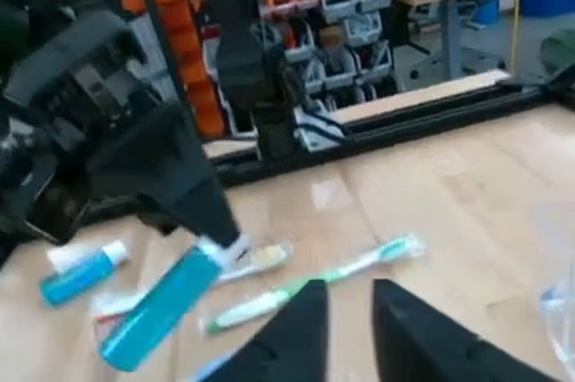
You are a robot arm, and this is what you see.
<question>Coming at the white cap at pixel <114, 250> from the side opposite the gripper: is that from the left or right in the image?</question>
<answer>left</answer>
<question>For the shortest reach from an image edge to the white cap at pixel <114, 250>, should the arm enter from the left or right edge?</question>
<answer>left</answer>
